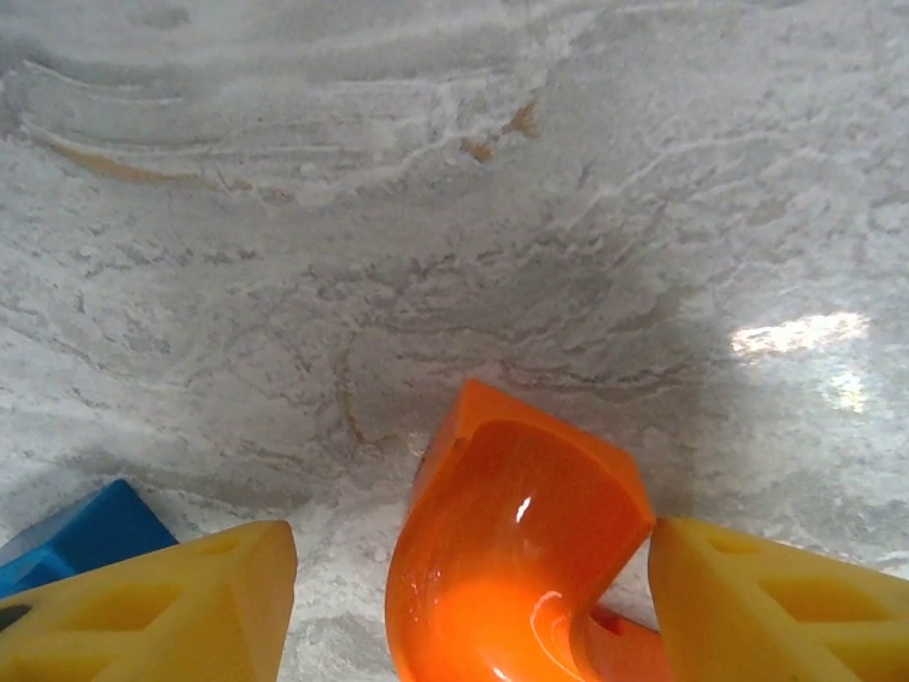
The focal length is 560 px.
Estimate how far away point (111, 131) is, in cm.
8.4
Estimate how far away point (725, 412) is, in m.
0.09
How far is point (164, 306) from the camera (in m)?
0.09
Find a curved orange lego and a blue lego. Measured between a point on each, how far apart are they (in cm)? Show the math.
Curved orange lego: at (529, 517), depth ~ 8.3 cm
Blue lego: at (108, 526), depth ~ 10.0 cm
Offset across the image ~ 7.5 cm
Depth offset = 10.0 - 8.3 = 1.7 cm
Distance = sqrt(offset across the image**2 + depth offset**2) = sqrt(7.5**2 + 1.7**2) = 7.7 cm
